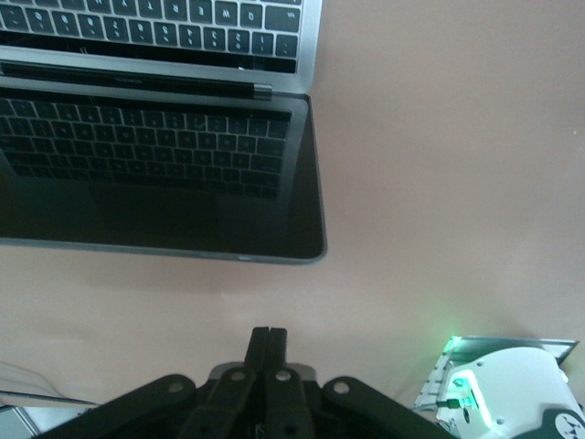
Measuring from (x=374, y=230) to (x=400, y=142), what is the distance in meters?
0.105

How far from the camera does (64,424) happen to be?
0.093 metres

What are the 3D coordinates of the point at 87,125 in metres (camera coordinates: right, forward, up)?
(-0.136, 0.229, 0.062)

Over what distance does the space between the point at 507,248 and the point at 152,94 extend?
0.411 meters

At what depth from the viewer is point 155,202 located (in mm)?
161

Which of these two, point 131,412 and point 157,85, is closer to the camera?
point 131,412

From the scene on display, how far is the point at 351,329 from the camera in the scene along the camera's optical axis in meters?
0.498

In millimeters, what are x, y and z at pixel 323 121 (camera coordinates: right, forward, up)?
(26, 323, 91)

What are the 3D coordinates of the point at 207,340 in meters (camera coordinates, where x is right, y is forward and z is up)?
(-0.126, 0.510, -0.173)

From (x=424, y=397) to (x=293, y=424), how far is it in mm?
621

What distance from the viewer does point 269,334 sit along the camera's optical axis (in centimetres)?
15.1

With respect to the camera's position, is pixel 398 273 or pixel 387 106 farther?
pixel 398 273

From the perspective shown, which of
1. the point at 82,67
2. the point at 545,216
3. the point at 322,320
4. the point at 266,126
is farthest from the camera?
the point at 322,320

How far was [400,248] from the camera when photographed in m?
0.411

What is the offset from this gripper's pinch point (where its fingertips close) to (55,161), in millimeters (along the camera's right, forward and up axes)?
(-117, 24, 92)

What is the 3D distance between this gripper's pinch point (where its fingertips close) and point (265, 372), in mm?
43

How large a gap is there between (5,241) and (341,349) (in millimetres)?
467

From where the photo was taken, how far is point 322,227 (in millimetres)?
154

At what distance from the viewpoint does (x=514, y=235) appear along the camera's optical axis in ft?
1.319

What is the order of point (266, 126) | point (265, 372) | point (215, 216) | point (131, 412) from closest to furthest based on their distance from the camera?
1. point (131, 412)
2. point (265, 372)
3. point (215, 216)
4. point (266, 126)

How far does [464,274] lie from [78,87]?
45.5 centimetres

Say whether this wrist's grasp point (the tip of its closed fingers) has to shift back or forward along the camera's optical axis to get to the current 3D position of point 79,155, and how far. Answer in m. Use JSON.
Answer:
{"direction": "forward", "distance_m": 0.031}

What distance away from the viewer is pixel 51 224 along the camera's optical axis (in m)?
0.143

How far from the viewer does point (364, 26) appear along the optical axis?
0.913ft

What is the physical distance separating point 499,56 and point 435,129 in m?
0.075

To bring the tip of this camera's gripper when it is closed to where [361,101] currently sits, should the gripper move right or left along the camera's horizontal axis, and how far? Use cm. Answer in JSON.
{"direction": "right", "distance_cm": 7.0}

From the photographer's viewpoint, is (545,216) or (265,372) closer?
(265,372)
